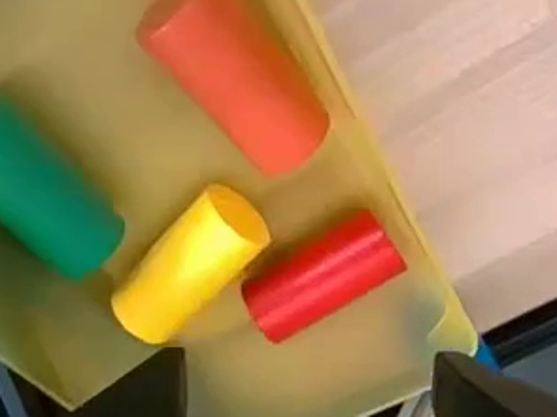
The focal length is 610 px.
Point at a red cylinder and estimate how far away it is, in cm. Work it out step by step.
Location: (323, 276)
Edges: (251, 316), (388, 236)
Size in the image = √((388 − 251)² + (316 − 236)²) = 159 px
Real size ≈ 6.0 cm
Distance from the camera = focal length × real size ÷ size in the image = 610 × 6.0 ÷ 159 = 23.0 cm
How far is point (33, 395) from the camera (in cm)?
19.3
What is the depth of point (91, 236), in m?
0.202
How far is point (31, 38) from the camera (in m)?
0.189
